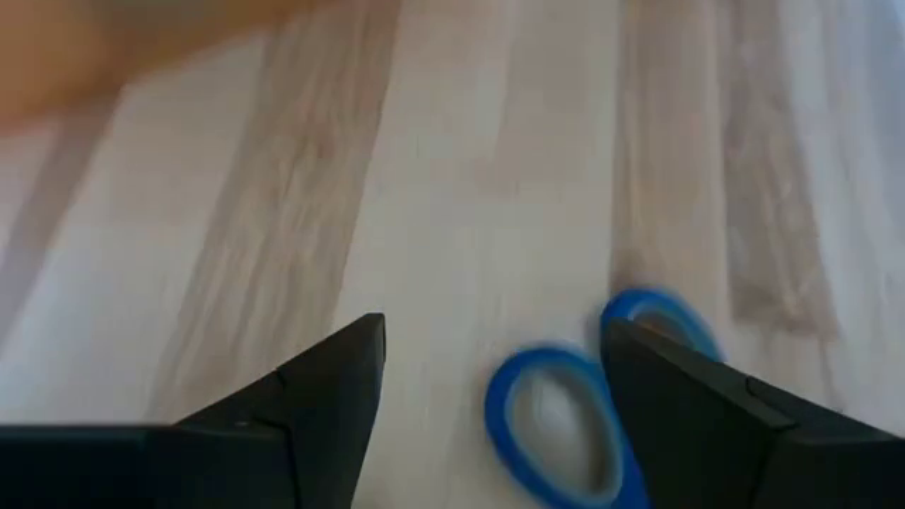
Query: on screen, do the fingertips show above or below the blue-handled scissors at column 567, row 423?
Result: above
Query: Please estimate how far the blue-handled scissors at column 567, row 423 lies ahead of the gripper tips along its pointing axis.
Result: 0.019 metres
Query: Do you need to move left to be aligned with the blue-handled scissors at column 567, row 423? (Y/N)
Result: N
